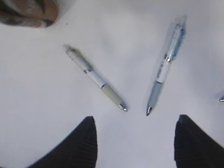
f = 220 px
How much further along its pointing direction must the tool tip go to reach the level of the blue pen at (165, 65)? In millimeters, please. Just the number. 196
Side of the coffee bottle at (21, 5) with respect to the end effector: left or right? left
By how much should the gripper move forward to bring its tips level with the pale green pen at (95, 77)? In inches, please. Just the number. 8.8
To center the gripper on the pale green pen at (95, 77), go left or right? left
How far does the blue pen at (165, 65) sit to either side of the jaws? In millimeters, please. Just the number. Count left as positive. -48
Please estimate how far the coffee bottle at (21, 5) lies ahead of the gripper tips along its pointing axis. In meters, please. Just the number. 0.215
